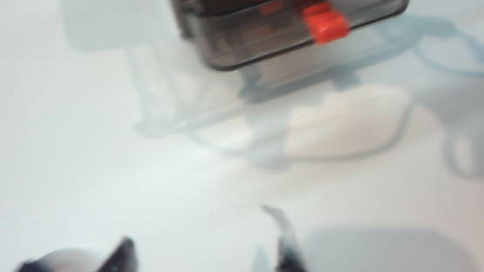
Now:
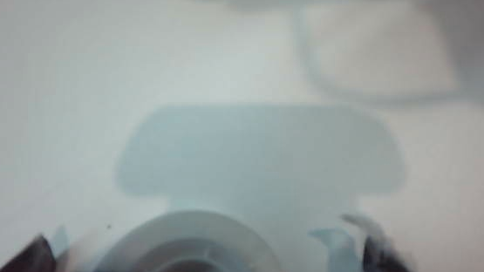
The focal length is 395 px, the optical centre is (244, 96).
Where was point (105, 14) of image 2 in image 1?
[98, 150]
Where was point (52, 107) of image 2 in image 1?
[53, 196]
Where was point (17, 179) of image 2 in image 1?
[24, 230]
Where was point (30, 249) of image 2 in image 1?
on the gripper
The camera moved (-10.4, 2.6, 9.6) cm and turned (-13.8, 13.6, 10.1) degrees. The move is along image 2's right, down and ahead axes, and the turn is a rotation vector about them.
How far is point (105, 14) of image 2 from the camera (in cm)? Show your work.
In image 1: (98, 150)
Lens distortion: small
With the camera's turn undone = (98, 150) rotated by (13.8, -13.6, -10.1) degrees = (-13, 92)
Parallax in x = -13 − 105 = -118 px
Pixels from centre = -13 − 244 = -257 px
Depth = (focal length × move right − pixels from centre × move ahead) / parallax = (395 × (-10.4) − (-257) × 9.6) / (-118) = (-4108 − (-2467.2)) / (-118) = -1640.8 / (-118) = 13.9 cm
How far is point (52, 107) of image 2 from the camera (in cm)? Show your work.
In image 1: (53, 196)
Lens distortion: small
With the camera's turn undone = (53, 196) rotated by (13.8, -13.6, -10.1) degrees = (-52, 150)
Parallax in x = -52 − 52 = -104 px
Pixels from centre = -52 − 244 = -296 px
Depth = (focal length × move right − pixels from centre × move ahead) / parallax = (395 × (-10.4) − (-296) × 9.6) / (-104) = (-4108 − (-2841.6)) / (-104) = -1266.4 / (-104) = 12.2 cm
